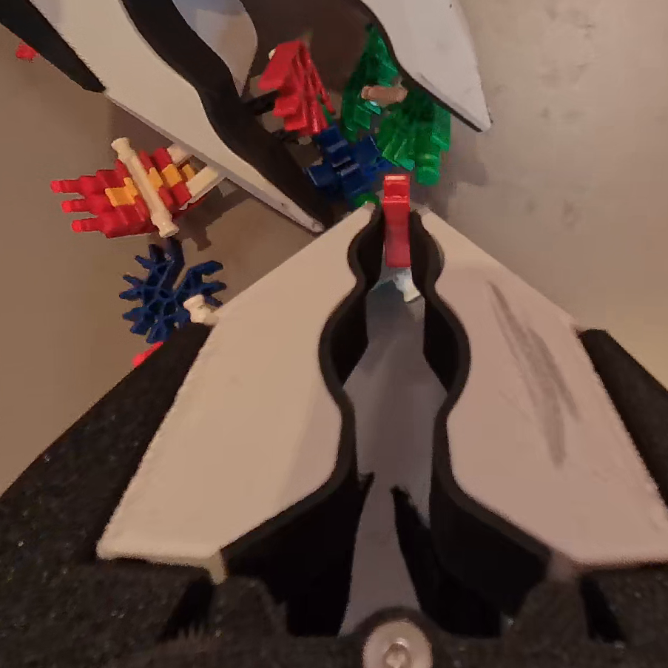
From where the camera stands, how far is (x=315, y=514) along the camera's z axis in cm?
7.2

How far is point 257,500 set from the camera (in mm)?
72

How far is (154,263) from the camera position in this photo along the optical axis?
0.708 feet

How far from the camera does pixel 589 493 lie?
69 millimetres

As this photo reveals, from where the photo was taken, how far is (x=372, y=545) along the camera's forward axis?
0.594ft

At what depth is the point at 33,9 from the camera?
13.7 centimetres

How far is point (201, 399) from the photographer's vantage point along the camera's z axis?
0.282 feet

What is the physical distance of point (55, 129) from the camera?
25.0cm
